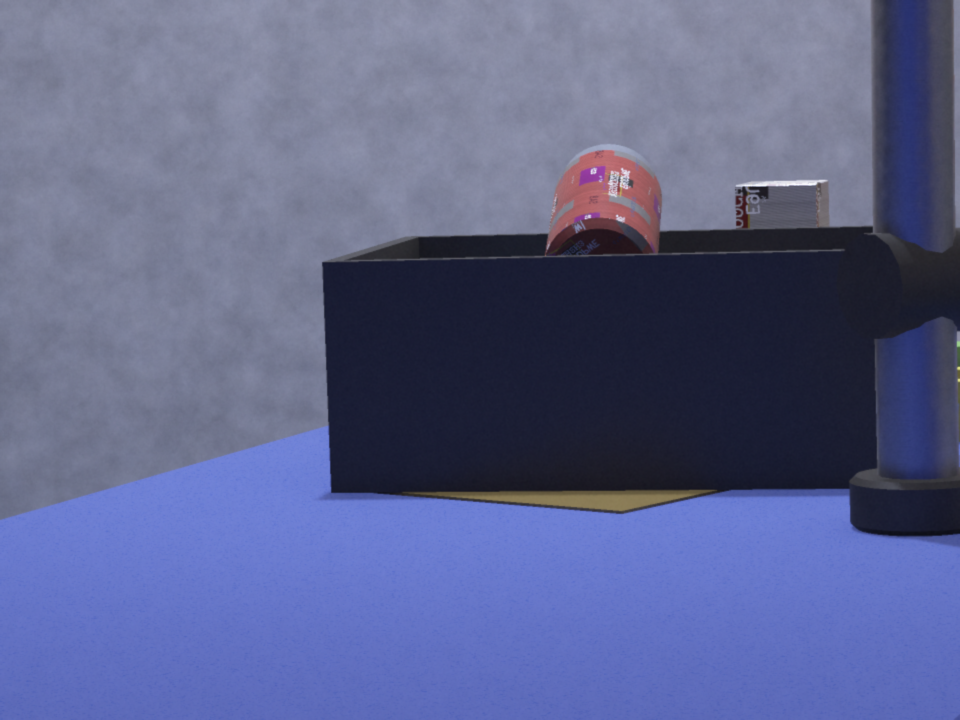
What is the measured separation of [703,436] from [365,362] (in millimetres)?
253

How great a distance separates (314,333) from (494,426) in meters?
2.731

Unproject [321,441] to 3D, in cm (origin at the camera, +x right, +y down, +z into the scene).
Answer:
(-13.3, 6.8, 265.5)

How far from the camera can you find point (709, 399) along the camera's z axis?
226.3 cm

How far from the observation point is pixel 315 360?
501.3cm

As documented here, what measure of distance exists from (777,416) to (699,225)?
2753 millimetres

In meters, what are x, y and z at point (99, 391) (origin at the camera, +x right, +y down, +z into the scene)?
(-0.604, 0.050, 5.017)

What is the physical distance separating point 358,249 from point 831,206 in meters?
0.750

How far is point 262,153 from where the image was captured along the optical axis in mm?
4981

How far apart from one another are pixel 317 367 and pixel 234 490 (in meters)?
2.647

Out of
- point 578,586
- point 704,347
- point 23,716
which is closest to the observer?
point 23,716

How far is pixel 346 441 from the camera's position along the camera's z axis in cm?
231.5

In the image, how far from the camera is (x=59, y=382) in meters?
5.015

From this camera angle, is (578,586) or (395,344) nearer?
(578,586)

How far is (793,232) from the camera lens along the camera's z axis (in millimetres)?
2527

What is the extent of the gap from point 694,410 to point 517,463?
0.135 metres

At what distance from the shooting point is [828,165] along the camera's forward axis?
4.985 metres

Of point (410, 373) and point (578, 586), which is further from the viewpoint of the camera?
point (410, 373)

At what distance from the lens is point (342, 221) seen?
4992 mm

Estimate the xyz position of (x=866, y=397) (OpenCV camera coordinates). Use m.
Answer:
(0.274, 0.027, 2.242)

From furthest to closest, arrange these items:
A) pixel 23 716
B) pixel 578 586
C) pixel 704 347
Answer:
pixel 704 347
pixel 578 586
pixel 23 716

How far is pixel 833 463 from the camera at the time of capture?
2.251 meters
